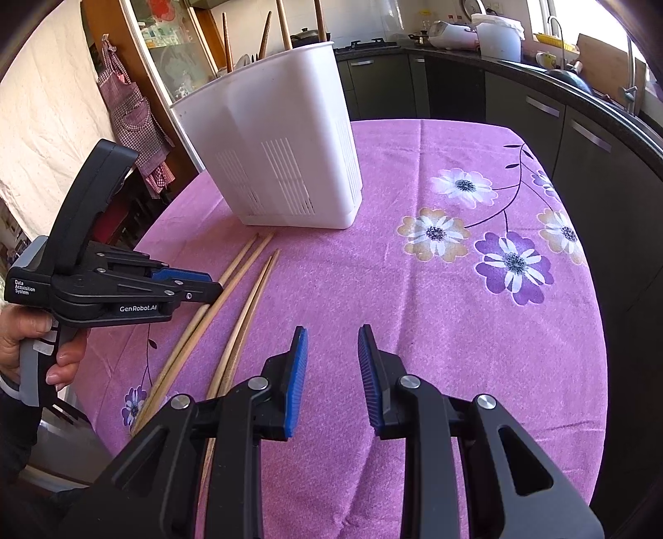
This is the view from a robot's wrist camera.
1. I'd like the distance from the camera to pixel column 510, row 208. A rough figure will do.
Approximately 20 cm.
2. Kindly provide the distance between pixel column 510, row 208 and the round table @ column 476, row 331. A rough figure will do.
Approximately 14 cm.
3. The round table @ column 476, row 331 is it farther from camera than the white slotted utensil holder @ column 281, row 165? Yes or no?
No.
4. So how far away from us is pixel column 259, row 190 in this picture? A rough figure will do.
Approximately 22 cm.
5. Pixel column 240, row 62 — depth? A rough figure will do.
Approximately 116 cm.
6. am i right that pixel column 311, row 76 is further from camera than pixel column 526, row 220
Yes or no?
No.
